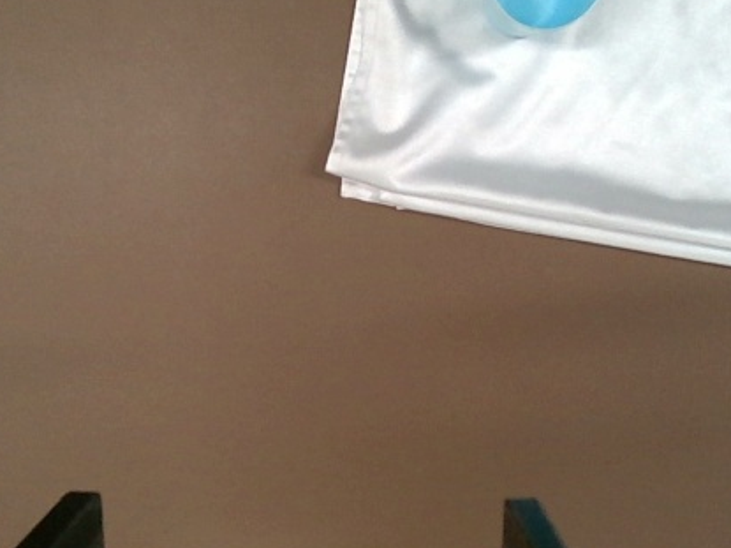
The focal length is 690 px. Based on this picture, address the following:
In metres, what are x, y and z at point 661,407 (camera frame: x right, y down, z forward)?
(0.245, 0.111, 0.570)

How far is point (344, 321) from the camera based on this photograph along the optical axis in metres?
0.560

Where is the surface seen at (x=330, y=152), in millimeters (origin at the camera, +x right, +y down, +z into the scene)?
(-28, -96, 537)

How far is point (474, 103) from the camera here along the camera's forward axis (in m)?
0.526

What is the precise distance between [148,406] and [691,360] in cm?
45.2

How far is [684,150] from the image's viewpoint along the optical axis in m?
0.532

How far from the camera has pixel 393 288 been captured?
1.822ft

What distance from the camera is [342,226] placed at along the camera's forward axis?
21.55 inches

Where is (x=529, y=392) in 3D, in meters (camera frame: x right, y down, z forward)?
(0.135, 0.098, 0.569)

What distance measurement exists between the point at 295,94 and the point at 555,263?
24.6cm

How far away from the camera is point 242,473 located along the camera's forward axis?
1.912ft

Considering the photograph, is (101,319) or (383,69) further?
(101,319)

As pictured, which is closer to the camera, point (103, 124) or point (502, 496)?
point (103, 124)

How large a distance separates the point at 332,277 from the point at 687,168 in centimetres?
29.1

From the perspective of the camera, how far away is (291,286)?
556mm

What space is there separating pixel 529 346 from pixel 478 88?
0.688ft

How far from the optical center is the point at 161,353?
56.6 cm

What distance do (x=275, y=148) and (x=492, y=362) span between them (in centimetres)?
24.6

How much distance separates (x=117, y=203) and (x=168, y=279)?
0.073 metres

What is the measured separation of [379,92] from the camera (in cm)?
52.6

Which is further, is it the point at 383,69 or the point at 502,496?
the point at 502,496
